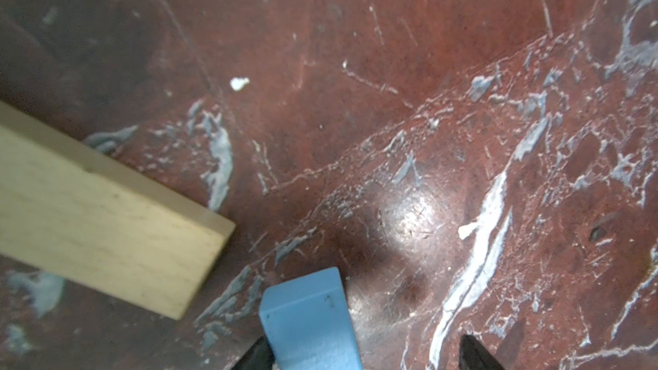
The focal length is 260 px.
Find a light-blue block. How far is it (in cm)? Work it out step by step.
Location: (303, 314)
Endpoints: (278, 365), (356, 345)
Size in the image = sqrt((356 - 278)**2 + (365 - 345)**2) = 81 px
Actual size ~ 2.8 cm
Depth = focal length * actual size / size in the image = 260 * 2.8 / 81 = 9.0 cm
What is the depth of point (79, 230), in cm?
6.9
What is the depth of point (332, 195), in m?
0.10
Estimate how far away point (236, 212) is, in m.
0.09
